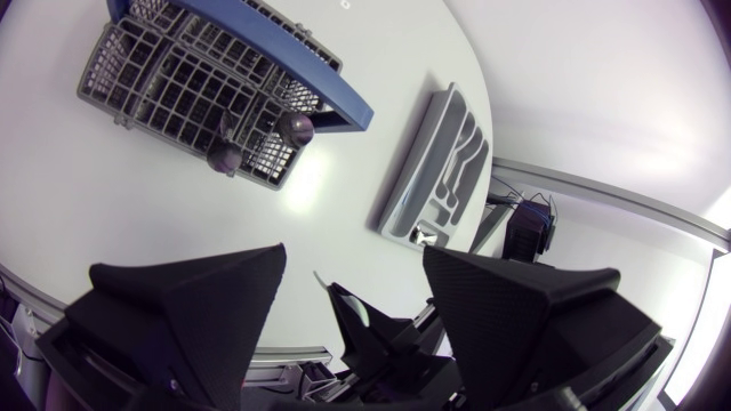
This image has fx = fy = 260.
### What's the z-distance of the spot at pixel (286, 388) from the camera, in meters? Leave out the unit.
0.397

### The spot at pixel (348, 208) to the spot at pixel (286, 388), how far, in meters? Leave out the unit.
0.402

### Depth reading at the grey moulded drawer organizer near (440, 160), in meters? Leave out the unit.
0.546

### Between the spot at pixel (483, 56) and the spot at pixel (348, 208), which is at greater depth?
spot at pixel (483, 56)

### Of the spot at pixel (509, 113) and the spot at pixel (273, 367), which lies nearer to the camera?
spot at pixel (273, 367)

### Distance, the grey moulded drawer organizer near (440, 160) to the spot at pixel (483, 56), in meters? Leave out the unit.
0.428

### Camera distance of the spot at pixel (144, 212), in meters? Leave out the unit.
0.244

